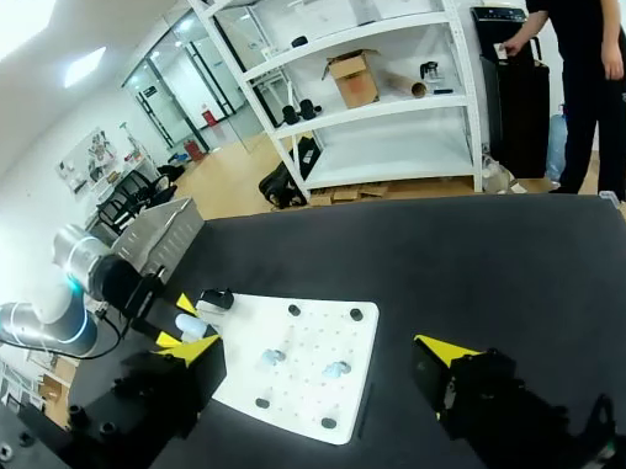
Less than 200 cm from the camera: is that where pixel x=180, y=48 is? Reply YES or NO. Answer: NO
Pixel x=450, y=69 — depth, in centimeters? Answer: 119 cm.
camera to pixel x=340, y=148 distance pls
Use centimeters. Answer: That's 193 cm.
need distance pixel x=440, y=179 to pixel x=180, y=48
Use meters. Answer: It comes to 4.12 m.
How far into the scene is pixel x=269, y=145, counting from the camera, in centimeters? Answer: That's 305 cm.
